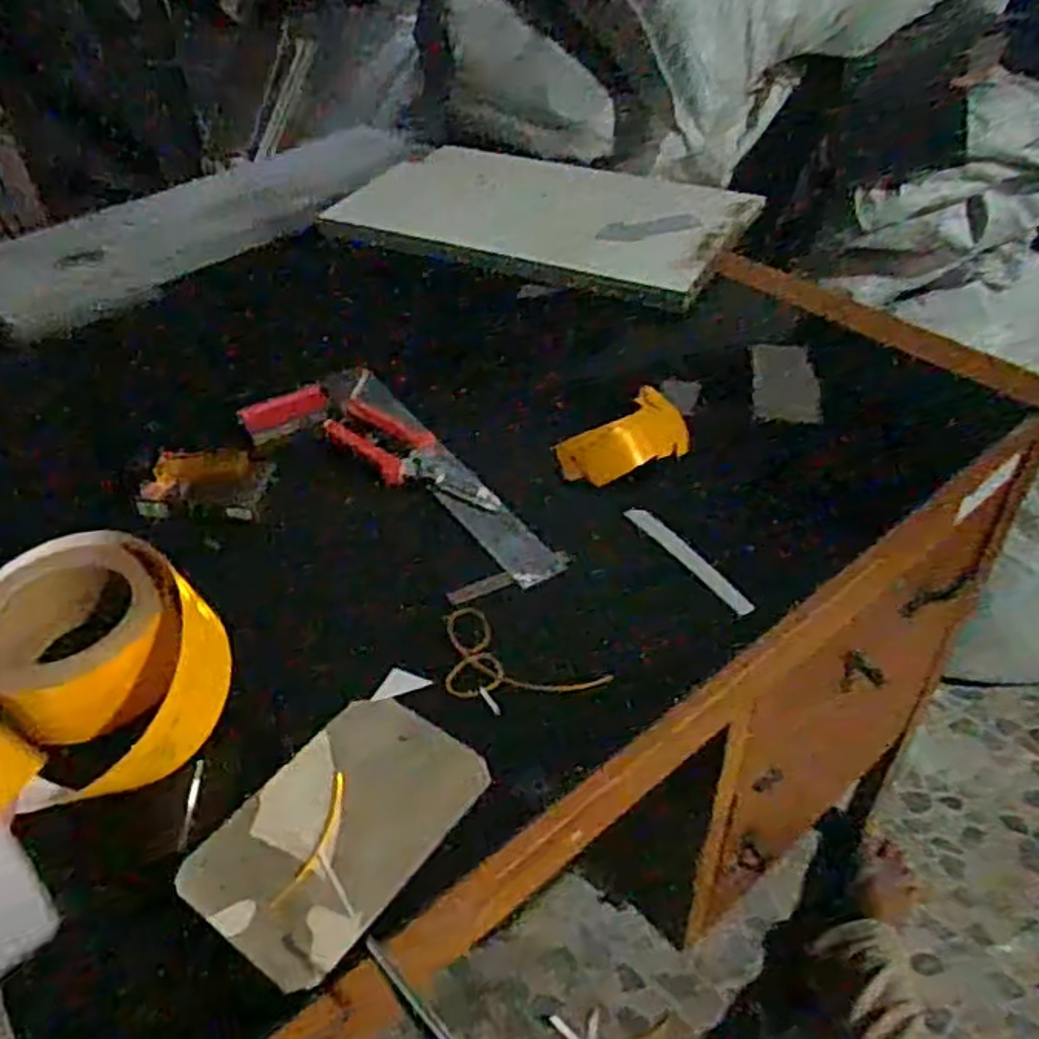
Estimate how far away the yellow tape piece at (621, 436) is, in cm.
69.4
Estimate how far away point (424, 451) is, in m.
0.676
